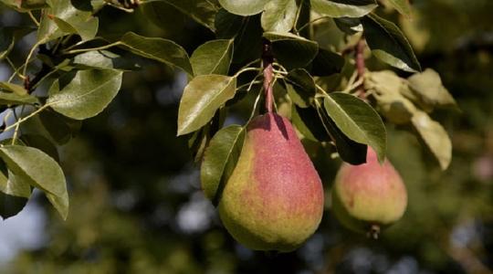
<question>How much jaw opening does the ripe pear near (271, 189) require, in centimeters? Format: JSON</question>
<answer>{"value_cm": 6.7}</answer>
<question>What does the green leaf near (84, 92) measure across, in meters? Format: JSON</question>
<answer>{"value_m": 0.033}</answer>
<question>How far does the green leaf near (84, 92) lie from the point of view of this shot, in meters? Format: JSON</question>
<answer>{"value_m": 0.958}</answer>
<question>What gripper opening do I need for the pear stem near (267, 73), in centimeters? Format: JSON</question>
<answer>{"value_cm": 0.6}</answer>
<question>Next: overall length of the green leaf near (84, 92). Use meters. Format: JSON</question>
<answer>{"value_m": 0.054}</answer>
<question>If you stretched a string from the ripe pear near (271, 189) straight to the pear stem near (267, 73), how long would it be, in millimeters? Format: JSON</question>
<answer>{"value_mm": 89}</answer>
